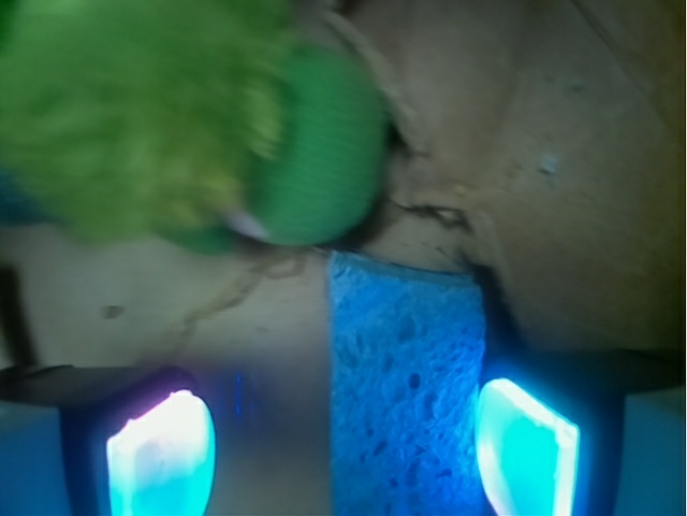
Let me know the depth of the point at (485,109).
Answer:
3.5in or so.
